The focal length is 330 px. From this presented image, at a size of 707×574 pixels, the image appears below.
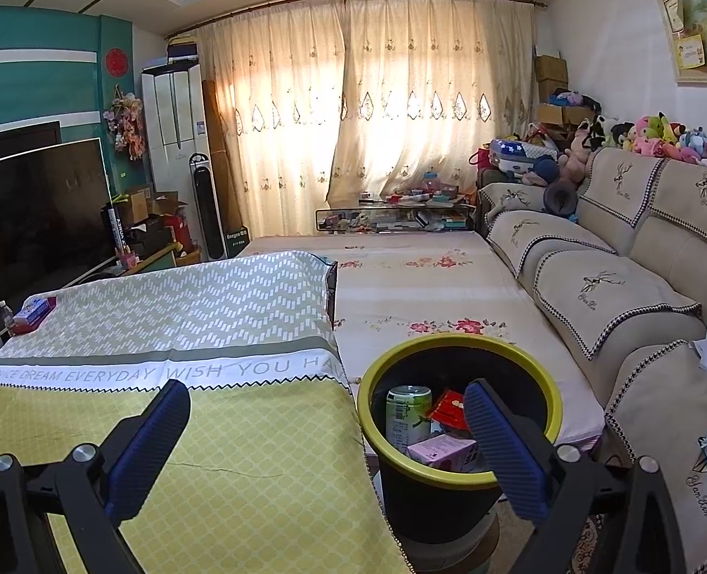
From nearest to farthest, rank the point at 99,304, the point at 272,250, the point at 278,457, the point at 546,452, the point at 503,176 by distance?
the point at 546,452 < the point at 278,457 < the point at 99,304 < the point at 503,176 < the point at 272,250

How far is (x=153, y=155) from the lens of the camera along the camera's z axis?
2165 mm

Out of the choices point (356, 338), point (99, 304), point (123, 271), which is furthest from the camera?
point (123, 271)

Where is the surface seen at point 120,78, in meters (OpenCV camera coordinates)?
(-1.810, -1.695, 1.780)

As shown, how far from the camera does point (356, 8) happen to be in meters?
2.085

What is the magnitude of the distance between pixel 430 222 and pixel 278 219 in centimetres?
136.0

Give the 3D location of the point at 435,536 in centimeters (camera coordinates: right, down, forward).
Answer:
(12.3, 34.3, 35.8)

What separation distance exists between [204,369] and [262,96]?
2862 millimetres

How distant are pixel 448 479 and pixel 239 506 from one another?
0.170 meters

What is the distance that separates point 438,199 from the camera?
8.289 feet

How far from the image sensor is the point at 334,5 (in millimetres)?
2081

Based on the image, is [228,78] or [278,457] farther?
[228,78]

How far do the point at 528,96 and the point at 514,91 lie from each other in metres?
0.127

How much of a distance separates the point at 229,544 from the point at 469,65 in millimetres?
3104

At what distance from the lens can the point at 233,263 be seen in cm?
55.1

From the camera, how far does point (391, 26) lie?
2.150 m

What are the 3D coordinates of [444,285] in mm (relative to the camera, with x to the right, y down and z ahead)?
(460, -8, 1652)

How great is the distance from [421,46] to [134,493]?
304.9cm

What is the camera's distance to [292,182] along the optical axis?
111.27 inches

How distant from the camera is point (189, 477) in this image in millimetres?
203

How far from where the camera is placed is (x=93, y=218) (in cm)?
160.8

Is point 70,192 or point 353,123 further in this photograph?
point 353,123
